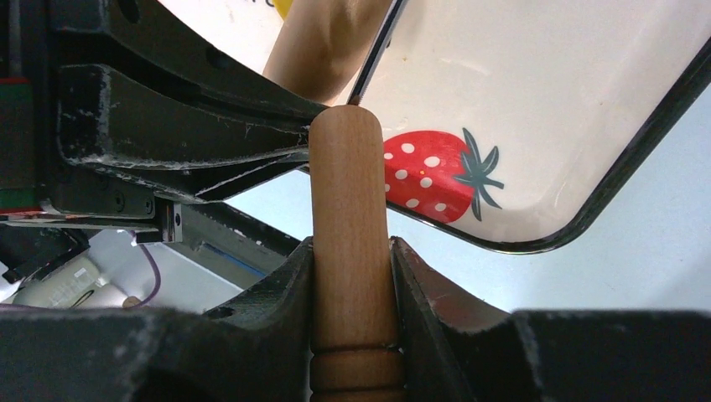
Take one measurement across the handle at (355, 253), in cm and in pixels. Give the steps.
Physical span ≈ 2.4 cm
Edge pixels: (314, 255), (389, 252)
Apparent span = sqrt((389 - 314)^2 + (255 - 252)^2) = 75 px
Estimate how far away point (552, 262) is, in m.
0.226
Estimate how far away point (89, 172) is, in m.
0.089
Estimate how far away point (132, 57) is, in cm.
9.0
